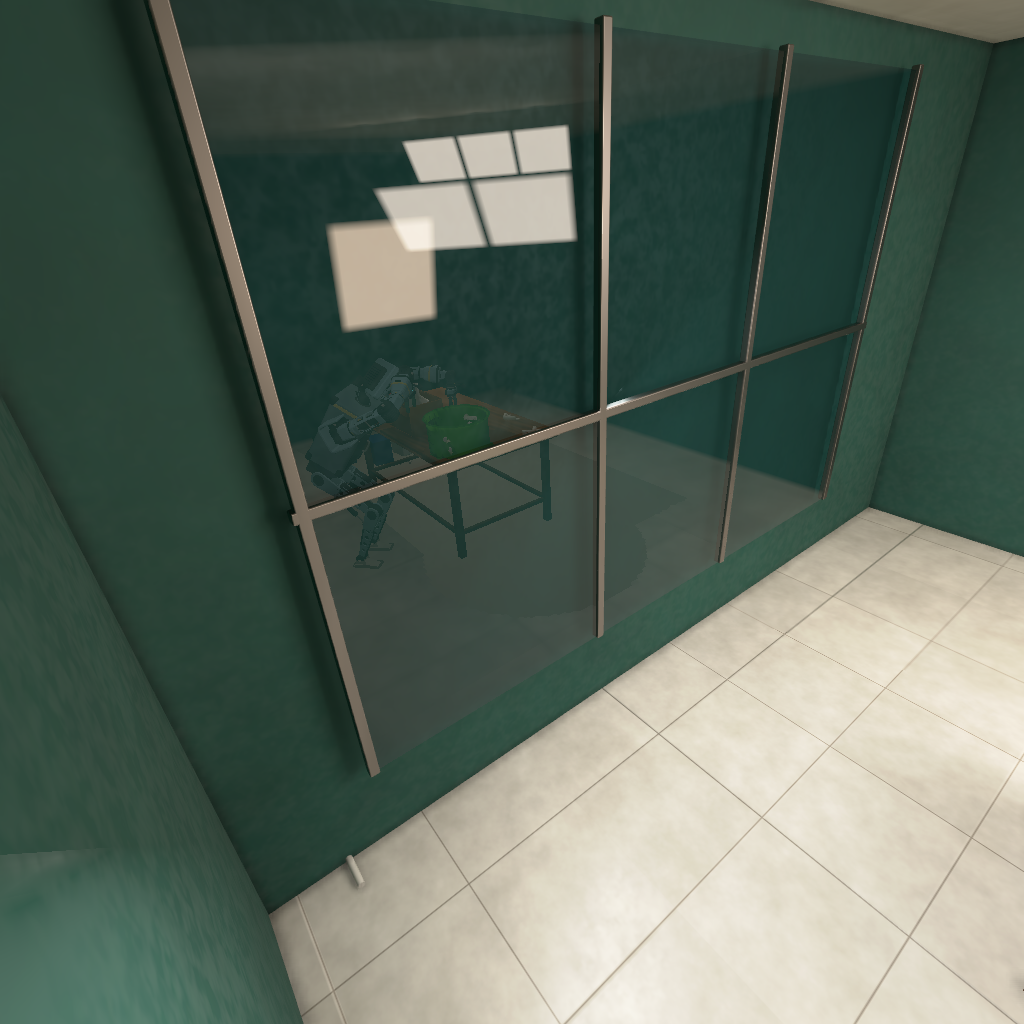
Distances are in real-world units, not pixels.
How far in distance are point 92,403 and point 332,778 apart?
137.0cm

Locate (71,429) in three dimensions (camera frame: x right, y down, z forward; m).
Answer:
(-0.895, -0.168, 1.135)

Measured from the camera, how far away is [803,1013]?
1.606m

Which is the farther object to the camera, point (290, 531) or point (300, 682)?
point (300, 682)

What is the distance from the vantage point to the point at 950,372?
3411mm

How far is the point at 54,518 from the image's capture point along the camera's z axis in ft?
3.524

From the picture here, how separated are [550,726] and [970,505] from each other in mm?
3098

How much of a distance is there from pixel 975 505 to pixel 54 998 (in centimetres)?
454.3

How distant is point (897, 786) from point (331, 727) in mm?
2160

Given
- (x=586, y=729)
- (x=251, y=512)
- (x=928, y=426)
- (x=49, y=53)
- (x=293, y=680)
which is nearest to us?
(x=49, y=53)

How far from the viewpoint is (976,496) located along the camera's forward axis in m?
3.517

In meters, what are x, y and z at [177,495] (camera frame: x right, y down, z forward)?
(-0.776, -0.038, 1.296)

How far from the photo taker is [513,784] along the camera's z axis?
2.305 metres

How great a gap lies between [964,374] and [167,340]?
4.105 m

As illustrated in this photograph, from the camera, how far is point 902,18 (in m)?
2.254

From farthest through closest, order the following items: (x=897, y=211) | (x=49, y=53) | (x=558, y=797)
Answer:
(x=897, y=211), (x=558, y=797), (x=49, y=53)

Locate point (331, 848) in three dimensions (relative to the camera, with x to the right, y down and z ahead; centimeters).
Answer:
(-64.6, 120.5, 200.0)

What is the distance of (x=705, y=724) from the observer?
2502mm

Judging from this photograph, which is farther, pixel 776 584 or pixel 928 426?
pixel 928 426

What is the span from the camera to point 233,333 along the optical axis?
124.9 cm

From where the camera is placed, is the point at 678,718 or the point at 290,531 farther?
the point at 678,718

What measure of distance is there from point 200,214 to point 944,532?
4422 mm

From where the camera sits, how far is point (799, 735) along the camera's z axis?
2419mm
